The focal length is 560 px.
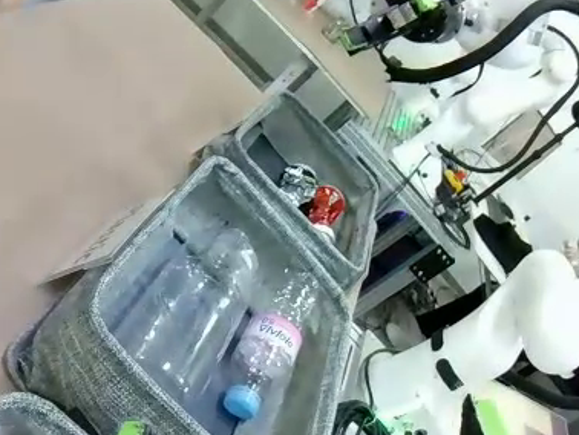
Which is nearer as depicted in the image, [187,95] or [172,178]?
[172,178]

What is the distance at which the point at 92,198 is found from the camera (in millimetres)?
517

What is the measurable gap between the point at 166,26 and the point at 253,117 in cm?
30.4

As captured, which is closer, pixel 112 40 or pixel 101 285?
pixel 101 285

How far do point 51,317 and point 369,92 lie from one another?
1736 mm

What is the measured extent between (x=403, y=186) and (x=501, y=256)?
47.9cm

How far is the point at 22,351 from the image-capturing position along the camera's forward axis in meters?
0.355

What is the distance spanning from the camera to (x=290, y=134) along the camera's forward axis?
0.873 metres

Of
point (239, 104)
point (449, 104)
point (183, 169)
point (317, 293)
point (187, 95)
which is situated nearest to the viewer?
point (317, 293)

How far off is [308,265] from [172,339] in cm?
17.2

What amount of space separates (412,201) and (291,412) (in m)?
1.377

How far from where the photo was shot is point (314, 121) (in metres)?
0.868

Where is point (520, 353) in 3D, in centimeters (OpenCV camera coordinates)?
(36.7, 20.1, 80.5)

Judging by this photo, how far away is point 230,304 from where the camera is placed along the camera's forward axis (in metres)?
0.551

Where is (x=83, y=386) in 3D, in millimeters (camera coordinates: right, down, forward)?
(-126, 103, 313)

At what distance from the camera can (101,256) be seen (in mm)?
377

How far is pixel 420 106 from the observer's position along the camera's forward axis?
235.8cm

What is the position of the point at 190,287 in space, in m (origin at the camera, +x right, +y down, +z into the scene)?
(-0.096, 0.067, 0.531)

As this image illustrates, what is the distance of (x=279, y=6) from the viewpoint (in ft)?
5.956

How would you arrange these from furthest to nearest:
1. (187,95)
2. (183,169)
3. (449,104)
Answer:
(449,104) > (187,95) > (183,169)

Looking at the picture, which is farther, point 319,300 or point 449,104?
point 449,104

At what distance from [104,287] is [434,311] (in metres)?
2.528

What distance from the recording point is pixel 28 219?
0.441m
